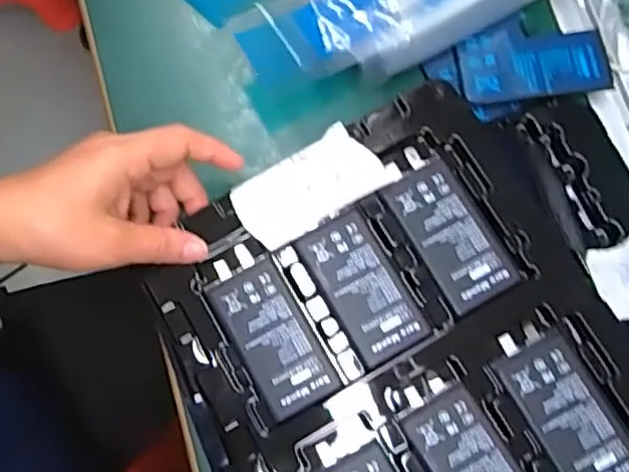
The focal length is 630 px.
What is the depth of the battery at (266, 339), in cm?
35.9
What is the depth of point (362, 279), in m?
0.358
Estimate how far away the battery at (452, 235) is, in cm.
36.3
